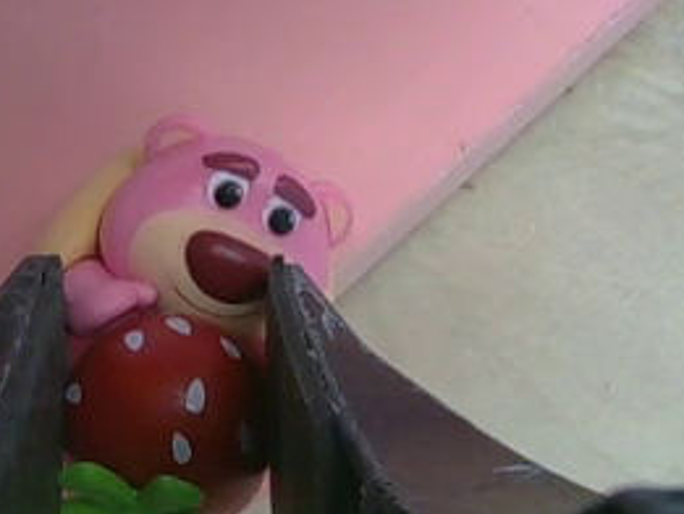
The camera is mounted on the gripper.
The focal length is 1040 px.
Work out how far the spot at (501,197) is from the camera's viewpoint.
Approximately 9.6 inches

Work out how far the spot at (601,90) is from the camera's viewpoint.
Approximately 10.3 inches

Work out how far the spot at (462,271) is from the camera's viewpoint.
Approximately 9.3 inches

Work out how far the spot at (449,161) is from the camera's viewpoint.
Approximately 8.5 inches

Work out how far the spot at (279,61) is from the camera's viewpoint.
Approximately 8.7 inches

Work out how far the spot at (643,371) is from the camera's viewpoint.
Approximately 9.0 inches

